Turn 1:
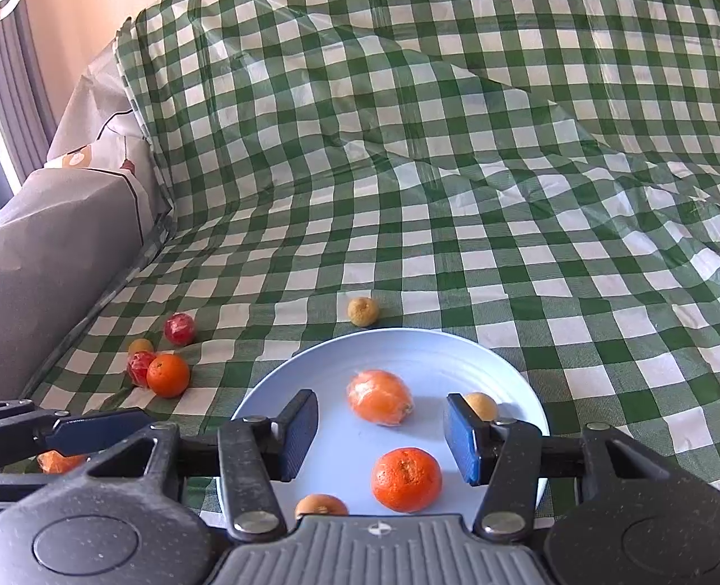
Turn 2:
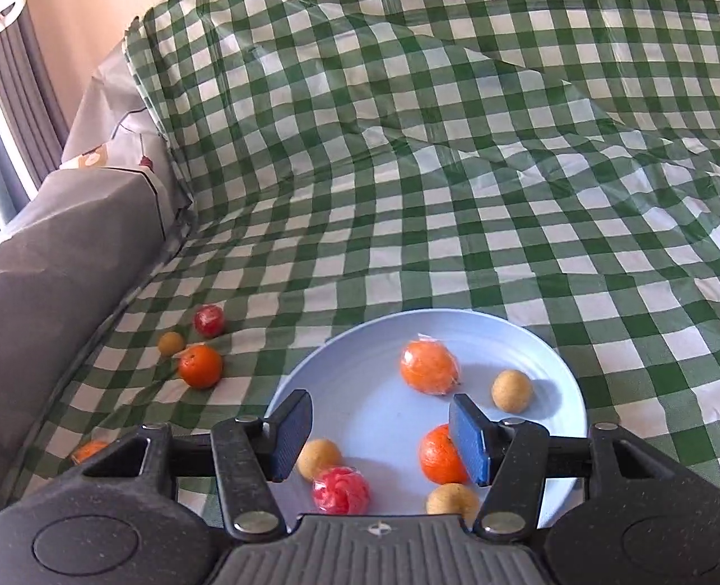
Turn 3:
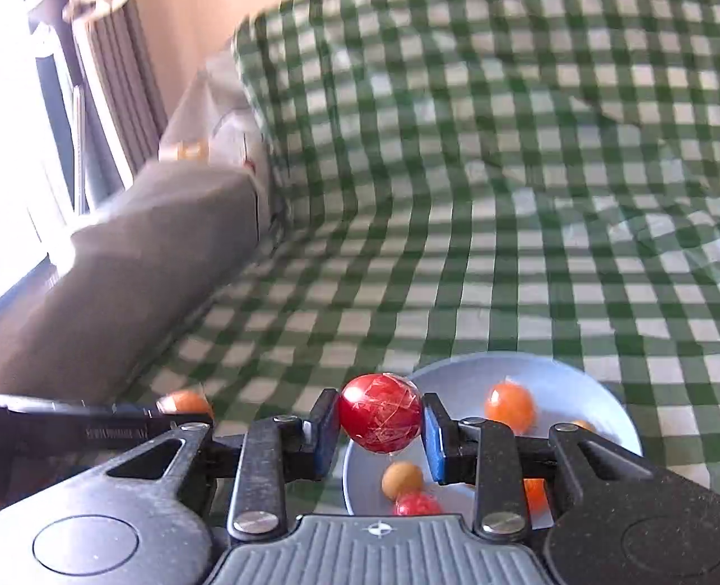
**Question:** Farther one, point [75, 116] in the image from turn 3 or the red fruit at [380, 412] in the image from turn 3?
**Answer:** Point [75, 116] in the image from turn 3, I'd say.

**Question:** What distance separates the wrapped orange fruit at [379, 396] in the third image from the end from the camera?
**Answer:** It's about 262 millimeters away.

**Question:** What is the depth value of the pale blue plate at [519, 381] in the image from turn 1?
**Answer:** Around 246 millimeters.

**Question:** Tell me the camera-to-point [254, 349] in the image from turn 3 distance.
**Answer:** Estimated at 443 millimeters.

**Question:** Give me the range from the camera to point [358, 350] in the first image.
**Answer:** It's 313 millimeters away.

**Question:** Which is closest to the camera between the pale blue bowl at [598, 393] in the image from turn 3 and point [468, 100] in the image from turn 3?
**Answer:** It's the pale blue bowl at [598, 393] in the image from turn 3.

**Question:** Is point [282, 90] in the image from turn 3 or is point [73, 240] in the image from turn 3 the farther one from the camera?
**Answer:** That's point [282, 90] in the image from turn 3.

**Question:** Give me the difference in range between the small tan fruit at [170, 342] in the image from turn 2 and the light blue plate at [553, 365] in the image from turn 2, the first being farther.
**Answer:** About 136 millimeters.

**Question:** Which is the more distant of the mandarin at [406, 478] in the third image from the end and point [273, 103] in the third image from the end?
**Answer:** I'd go with point [273, 103] in the third image from the end.

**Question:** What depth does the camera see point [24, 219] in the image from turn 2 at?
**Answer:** 412 millimeters from the camera.

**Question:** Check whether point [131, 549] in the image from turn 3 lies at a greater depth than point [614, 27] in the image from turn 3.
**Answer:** No.

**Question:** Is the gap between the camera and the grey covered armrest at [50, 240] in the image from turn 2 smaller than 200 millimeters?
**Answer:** No.

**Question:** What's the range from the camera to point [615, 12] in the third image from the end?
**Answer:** 455 millimeters, roughly.

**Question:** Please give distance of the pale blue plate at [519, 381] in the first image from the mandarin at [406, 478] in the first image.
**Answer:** Somewhere around 96 millimeters.

